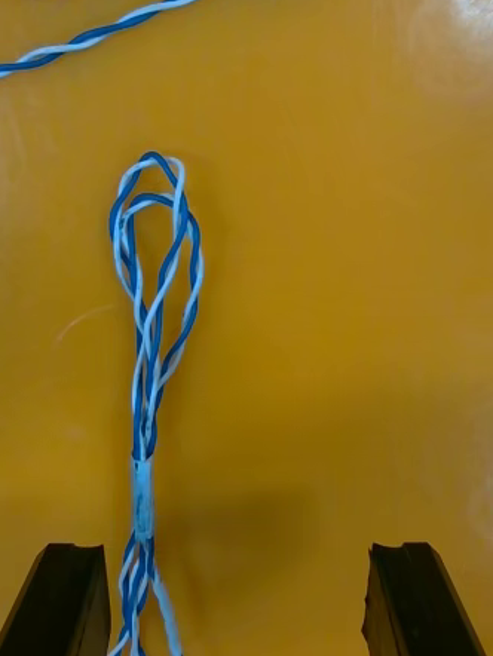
<question>Which has the larger distance to the camera, the spot at pixel (224, 552) or the spot at pixel (432, 109)?</question>
<answer>the spot at pixel (224, 552)</answer>
<question>What's the 3D distance the spot at pixel (490, 309) to the spot at pixel (432, 109)?</question>
<answer>approx. 0.042 m</answer>
<question>Guess how far the spot at pixel (490, 309) is from the lens.</question>
<answer>approx. 0.120 m</answer>
<question>need distance the spot at pixel (465, 481) to the spot at pixel (159, 429)</question>
<answer>approx. 0.069 m</answer>
<question>How far is it from the spot at pixel (224, 552) over to the spot at pixel (147, 245)?</question>
<answer>approx. 0.072 m</answer>
<question>nearer the camera? the spot at pixel (147, 245) or the spot at pixel (465, 481)</question>
<answer>the spot at pixel (147, 245)</answer>
